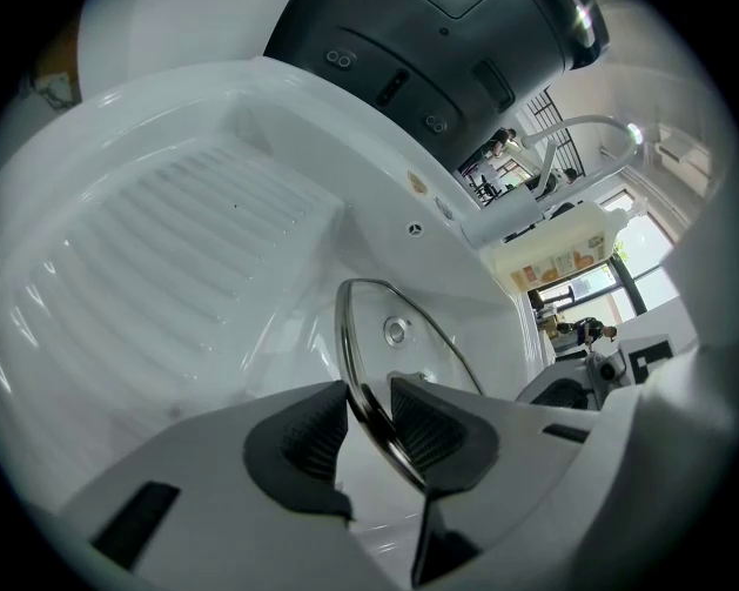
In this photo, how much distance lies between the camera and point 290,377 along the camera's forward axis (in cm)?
17.1

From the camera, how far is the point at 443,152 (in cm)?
34.1

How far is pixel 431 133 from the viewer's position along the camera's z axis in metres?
0.302

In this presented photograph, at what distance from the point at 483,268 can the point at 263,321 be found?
0.310 m

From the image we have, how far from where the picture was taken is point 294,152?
163 millimetres

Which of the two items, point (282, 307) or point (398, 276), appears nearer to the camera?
point (282, 307)

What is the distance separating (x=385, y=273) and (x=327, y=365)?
0.175 meters

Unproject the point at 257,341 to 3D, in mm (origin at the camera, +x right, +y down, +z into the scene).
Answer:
(-64, 27, 91)

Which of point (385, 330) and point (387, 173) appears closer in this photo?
point (387, 173)

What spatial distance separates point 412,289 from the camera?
1.054 ft

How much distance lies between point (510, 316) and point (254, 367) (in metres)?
0.421

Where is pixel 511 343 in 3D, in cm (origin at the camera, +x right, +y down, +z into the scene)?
(27.7, 9.5, 28.7)

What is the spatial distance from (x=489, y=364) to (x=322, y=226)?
0.377 meters

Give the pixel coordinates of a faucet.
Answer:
[583, 120]

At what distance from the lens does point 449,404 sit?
63 millimetres

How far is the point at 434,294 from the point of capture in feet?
1.064

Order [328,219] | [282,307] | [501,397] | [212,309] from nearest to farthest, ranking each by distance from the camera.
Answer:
[212,309]
[282,307]
[328,219]
[501,397]

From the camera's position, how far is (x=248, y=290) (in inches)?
3.84
